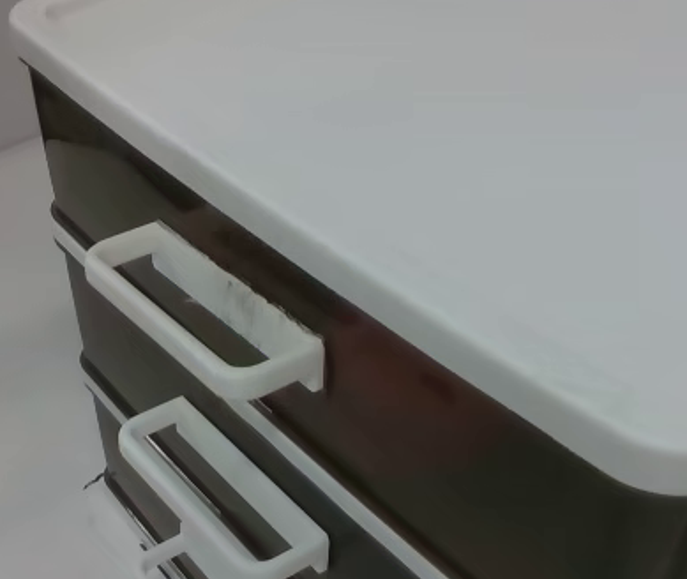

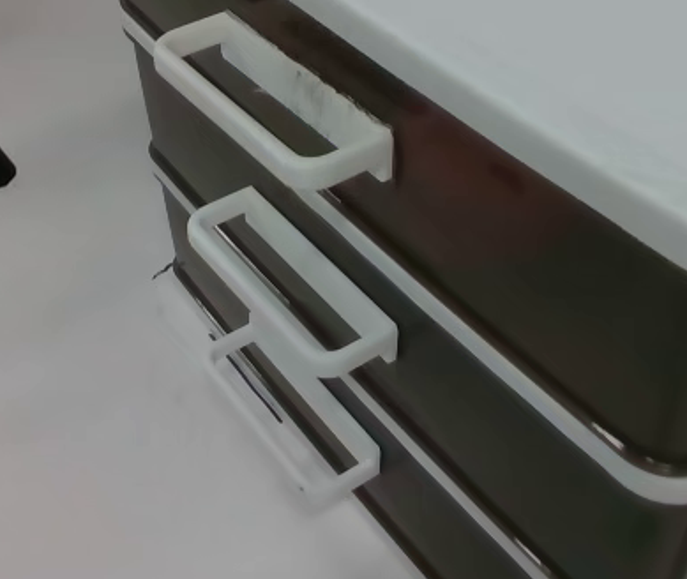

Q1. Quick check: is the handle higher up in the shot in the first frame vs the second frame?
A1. no

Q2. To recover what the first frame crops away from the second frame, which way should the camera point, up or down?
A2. down

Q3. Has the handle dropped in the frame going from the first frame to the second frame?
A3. no

